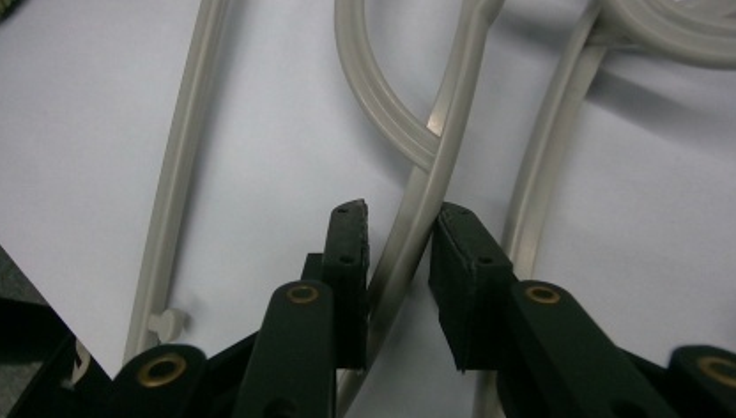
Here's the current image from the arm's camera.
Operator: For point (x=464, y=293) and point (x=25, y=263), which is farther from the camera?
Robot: Point (x=25, y=263)
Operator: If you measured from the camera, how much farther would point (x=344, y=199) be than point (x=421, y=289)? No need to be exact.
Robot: 0.02m
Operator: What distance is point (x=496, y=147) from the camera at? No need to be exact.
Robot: 0.11m
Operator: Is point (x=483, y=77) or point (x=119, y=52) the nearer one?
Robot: Point (x=483, y=77)
